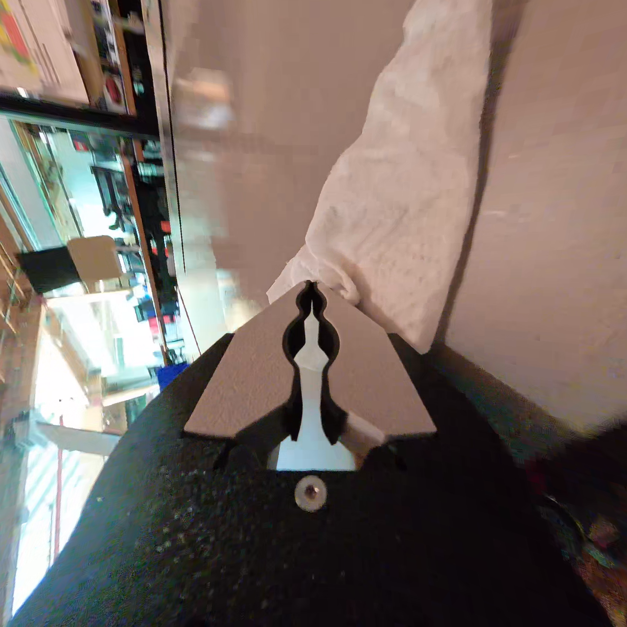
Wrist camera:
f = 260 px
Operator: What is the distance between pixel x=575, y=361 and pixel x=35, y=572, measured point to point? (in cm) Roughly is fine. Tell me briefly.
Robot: roughly 639 centimeters
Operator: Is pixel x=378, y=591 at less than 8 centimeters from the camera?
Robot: yes
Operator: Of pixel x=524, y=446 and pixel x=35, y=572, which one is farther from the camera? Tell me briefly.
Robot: I'd go with pixel x=35, y=572.
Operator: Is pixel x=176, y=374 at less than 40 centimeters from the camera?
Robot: no
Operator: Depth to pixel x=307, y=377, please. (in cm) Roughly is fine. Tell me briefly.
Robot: It's 19 centimeters away.
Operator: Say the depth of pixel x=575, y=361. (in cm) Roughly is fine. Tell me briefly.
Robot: Depth: 6 centimeters.
